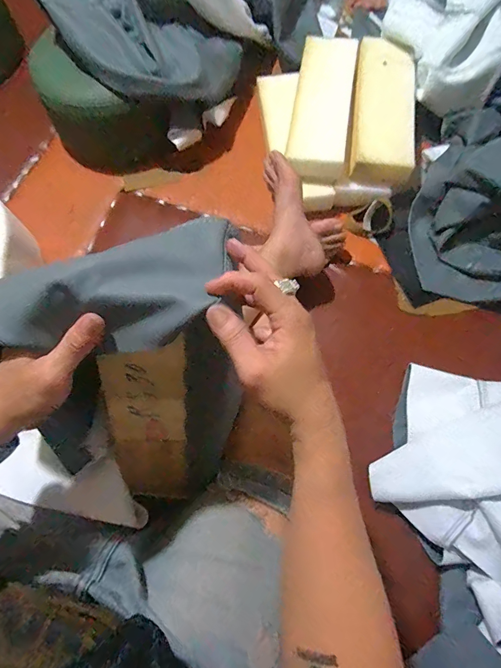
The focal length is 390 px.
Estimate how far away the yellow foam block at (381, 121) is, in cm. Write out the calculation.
Opposite edges: (386, 40), (374, 185)
Actual size ~ 31.9 cm
Size in pixels = sqrt((386 - 374)**2 + (185 - 40)**2) = 145 px
Depth = focal length * actual size / size in pixels = 390 * 31.9 / 145 = 85.8 cm
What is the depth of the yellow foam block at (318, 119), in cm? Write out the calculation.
Opposite edges: (328, 39), (313, 182)
Actual size ~ 32.0 cm
Size in pixels = sqrt((328 - 313)**2 + (182 - 39)**2) = 144 px
Depth = focal length * actual size / size in pixels = 390 * 32.0 / 144 = 86.7 cm
